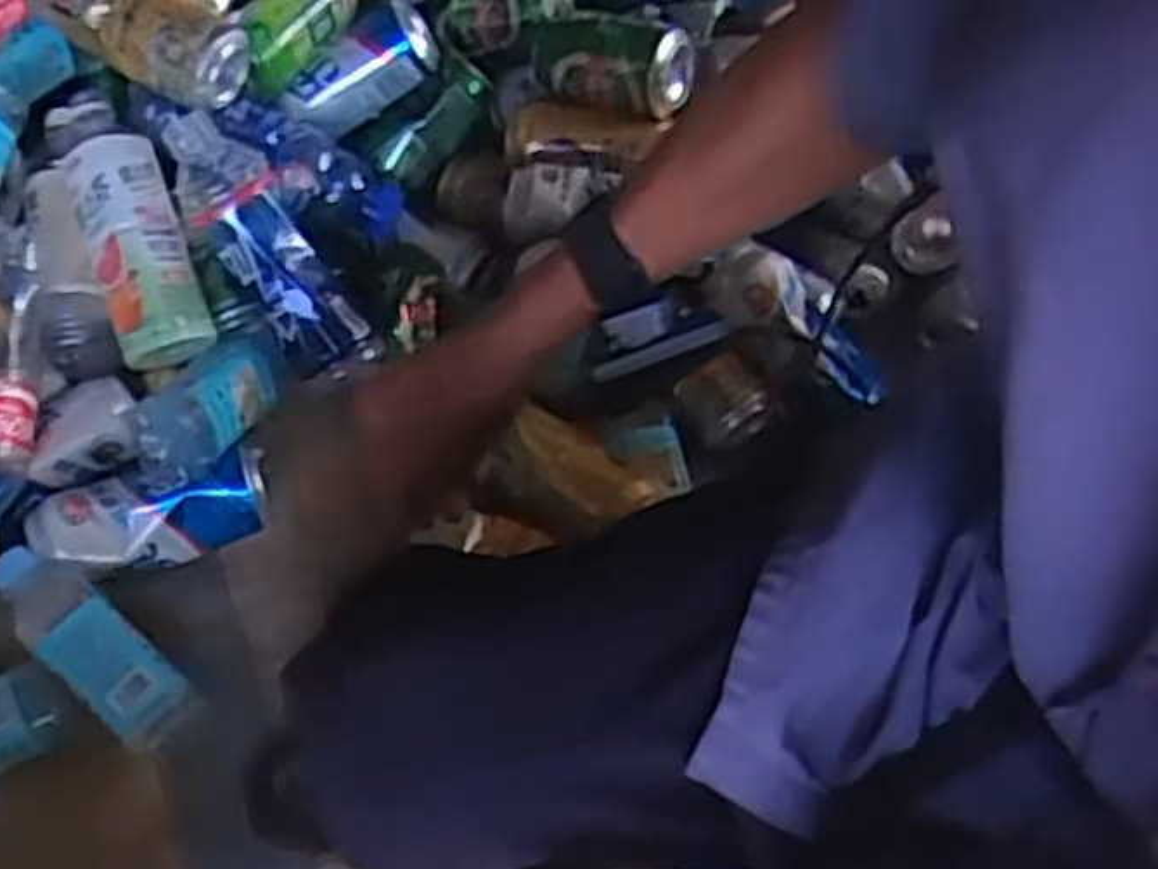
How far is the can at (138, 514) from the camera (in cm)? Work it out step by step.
Edge pixels: (28, 546), (262, 490)
Physical size ≈ 17.5 cm
Size in pixels = √((262 − 28)² + (546 − 490)²) = 241 px
Focal length ≈ 1230 px
Depth = focal length × physical size ÷ size in pixels = 1230 × 17.5 ÷ 241 = 89.3 cm
